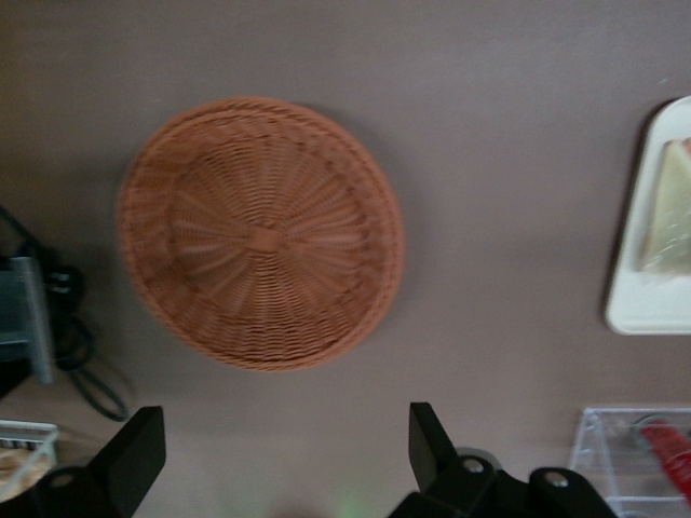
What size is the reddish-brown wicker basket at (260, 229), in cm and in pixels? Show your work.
Real span ≈ 29.1 cm
Edge pixels: (158, 130), (363, 336)
Span in the image = √((363 − 158)² + (336 − 130)²) = 291 px
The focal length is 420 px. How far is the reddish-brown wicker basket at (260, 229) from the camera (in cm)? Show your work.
Depth = focal length × real span ÷ span in the image = 420 × 29.1 ÷ 291 = 42.0 cm
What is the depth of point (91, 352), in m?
0.532
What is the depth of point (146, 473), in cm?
13.0
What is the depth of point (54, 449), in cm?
60.6
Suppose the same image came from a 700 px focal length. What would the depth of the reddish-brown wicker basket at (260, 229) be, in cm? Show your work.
Depth = focal length × real span ÷ span in the image = 700 × 29.1 ÷ 291 = 70.0 cm
